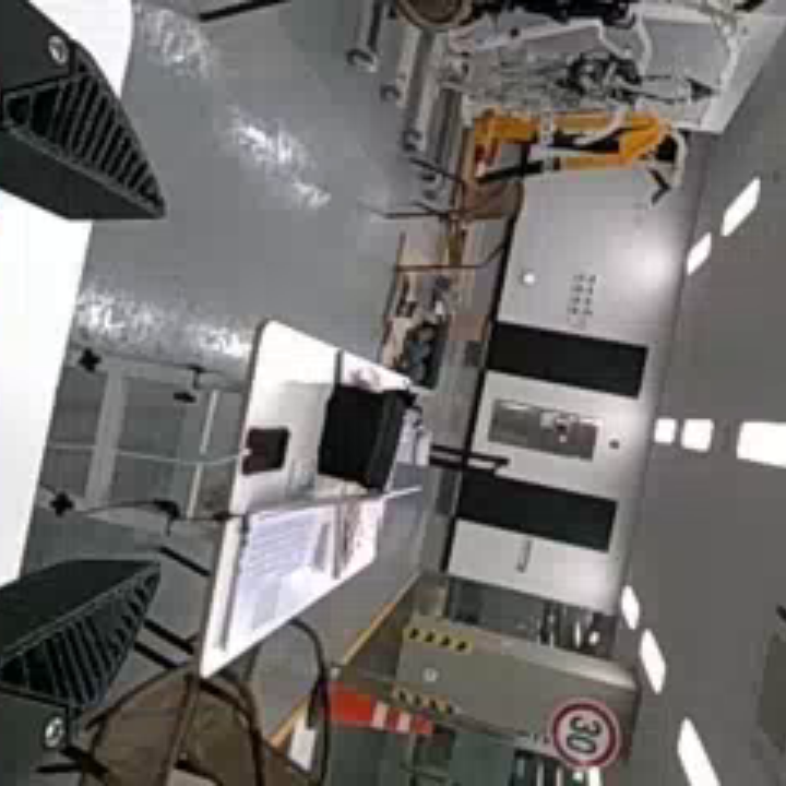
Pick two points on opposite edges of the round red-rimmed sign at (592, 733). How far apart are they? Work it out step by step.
True size ≈ 45.1 cm
Opposite edges: (551, 733), (620, 733)
Size in pixels = 620 - 551 = 69 px
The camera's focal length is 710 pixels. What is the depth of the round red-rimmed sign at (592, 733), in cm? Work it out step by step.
Depth = focal length * true size / size in pixels = 710 * 45.1 / 69 = 464.1 cm
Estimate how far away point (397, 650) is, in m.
7.779
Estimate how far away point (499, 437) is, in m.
9.233
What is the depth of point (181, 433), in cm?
232.7
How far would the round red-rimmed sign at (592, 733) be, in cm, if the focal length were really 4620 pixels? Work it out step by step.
Depth = focal length * true size / size in pixels = 4620 * 45.1 / 69 = 3019.7 cm
